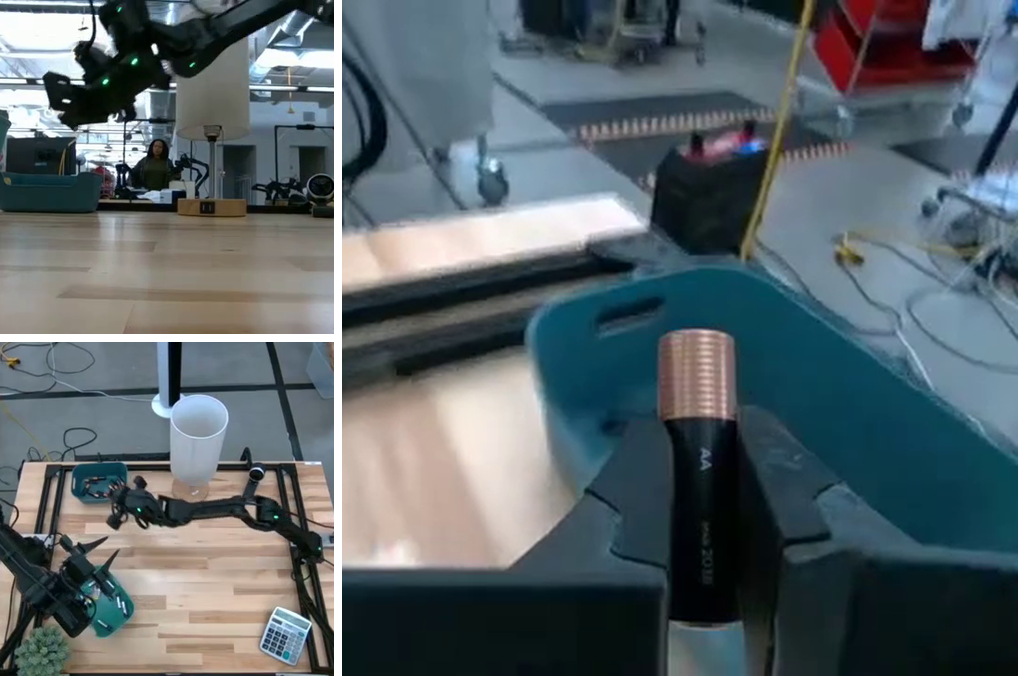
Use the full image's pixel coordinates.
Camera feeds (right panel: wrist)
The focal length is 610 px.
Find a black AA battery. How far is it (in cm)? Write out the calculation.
Position in the image: (699, 508)
Endpoints: (696, 329), (707, 623)
Apparent size = √((707 - 696)² + (623 - 329)²) = 294 px
Physical size ≈ 4.6 cm
Distance from the camera = focal length · physical size / apparent size = 610 · 4.6 / 294 = 9.5 cm
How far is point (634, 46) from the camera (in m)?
4.088
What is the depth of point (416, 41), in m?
1.759
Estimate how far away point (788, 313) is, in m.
0.319
